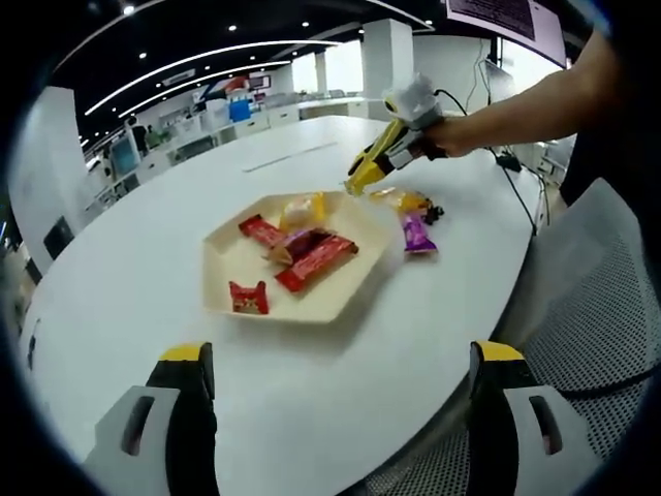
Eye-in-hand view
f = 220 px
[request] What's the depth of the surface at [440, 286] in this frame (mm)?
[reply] 202 millimeters
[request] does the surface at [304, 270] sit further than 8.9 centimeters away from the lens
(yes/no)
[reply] yes
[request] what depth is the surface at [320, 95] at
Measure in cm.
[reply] 371.1 centimeters
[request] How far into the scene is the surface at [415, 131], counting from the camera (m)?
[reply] 0.276 meters
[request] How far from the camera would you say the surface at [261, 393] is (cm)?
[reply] 13.5 centimeters
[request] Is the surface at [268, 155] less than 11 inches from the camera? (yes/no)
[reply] no
